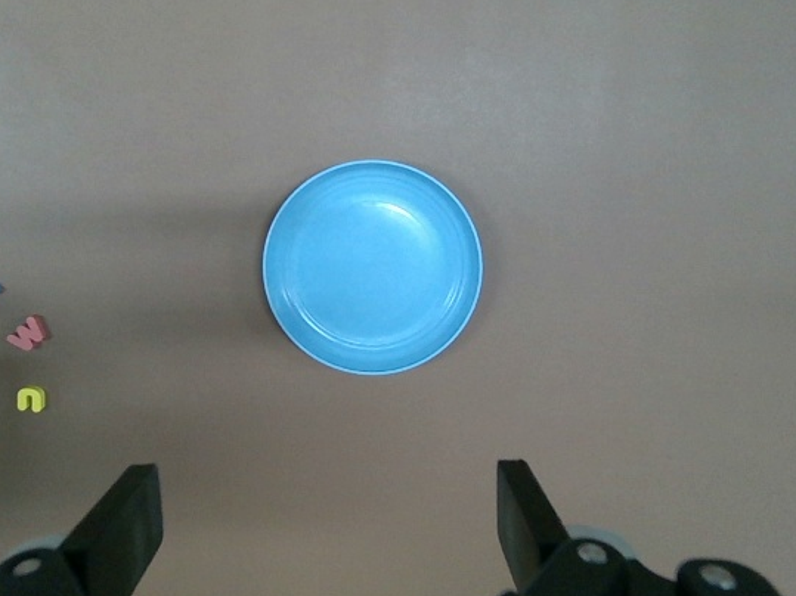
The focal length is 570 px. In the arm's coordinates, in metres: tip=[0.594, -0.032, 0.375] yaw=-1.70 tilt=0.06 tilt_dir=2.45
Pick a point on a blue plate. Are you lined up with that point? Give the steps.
Blue plate: at (372, 255)
Where the gripper would land: (365, 258)
Error right in the image ≈ 0.007 m
Error up in the image ≈ 0.002 m
Image right, in the arm's axes = (cos(yaw), sin(yaw)) = (cos(-1.70), sin(-1.70)) = (-0.129, -0.992)
Image up, in the arm's axes = (-sin(yaw), cos(yaw)) = (0.992, -0.129)
Move = error right * image right + error up * image up = 0.007 * (-0.129, -0.992) + 0.002 * (0.992, -0.129) = (0.001, -0.007) m
New position = tip + move = (0.594, -0.032) + (0.001, -0.007) = (0.595, -0.039) m
Length of the move = sqrt(0.001^2 + (-0.007)^2) = 0.007 m
Lined up (within 0.02 m)? 0.007 < 0.02, so yes
